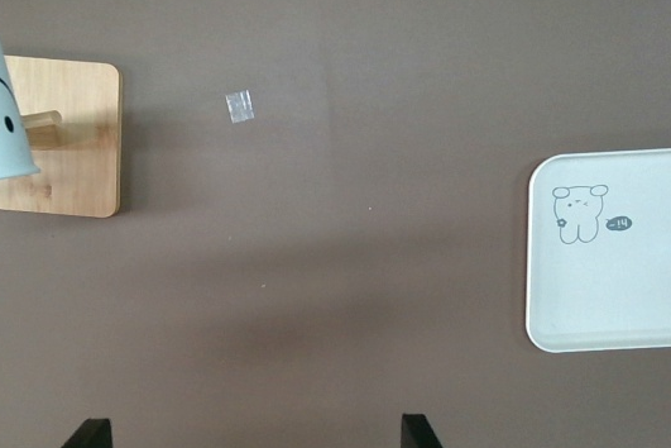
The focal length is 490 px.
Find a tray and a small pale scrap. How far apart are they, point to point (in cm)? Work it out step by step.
Tray: at (608, 286), depth ≈ 53.8 cm
Small pale scrap: at (240, 106), depth ≈ 51.5 cm
Difference in the image plane ≈ 44.7 cm
Depth difference = 53.8 − 51.5 = 2.3 cm
Total distance = √(difference in the image plane² + depth difference²) = √(44.7² + 2.3²) = 44.8 cm
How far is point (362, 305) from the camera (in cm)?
54.8
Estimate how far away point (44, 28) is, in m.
0.50
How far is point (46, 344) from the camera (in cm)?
56.2
